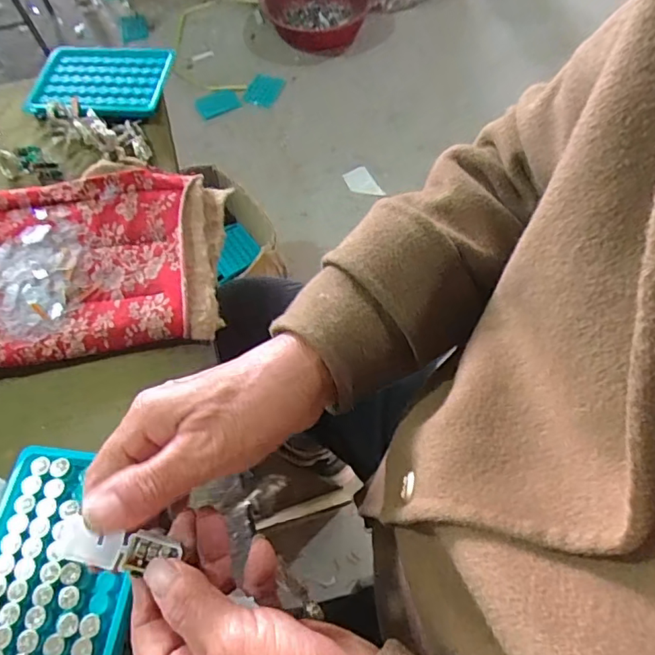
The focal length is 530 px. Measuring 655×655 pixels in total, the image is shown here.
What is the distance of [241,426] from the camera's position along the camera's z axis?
0.239m

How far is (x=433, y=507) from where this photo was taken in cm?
21.3

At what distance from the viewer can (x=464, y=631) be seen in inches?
8.78

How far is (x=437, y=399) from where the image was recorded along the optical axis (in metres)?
0.291

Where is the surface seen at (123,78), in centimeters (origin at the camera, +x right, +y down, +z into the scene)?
(-20.3, -24.8, 52.3)

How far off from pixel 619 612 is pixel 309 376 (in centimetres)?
14.9

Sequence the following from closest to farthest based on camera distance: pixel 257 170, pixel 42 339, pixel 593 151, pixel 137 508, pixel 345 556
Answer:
pixel 593 151 < pixel 137 508 < pixel 42 339 < pixel 345 556 < pixel 257 170

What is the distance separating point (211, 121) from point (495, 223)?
4.565 feet

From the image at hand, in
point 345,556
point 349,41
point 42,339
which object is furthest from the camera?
point 349,41

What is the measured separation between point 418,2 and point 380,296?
5.703ft

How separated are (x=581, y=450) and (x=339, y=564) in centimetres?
83.6

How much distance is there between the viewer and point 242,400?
242 millimetres

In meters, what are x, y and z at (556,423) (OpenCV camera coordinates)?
(0.094, 0.039, 0.216)

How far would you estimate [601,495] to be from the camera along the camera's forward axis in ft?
0.608

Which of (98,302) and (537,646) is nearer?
(537,646)

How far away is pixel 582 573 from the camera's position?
0.592ft

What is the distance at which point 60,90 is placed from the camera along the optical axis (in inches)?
20.44

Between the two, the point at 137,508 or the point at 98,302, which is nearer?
the point at 137,508

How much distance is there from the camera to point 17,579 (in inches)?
11.77

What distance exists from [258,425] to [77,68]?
18.91 inches

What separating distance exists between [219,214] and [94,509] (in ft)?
0.941

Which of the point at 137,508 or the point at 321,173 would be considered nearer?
the point at 137,508

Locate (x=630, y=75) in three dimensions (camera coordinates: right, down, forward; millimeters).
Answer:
(100, -83, 174)
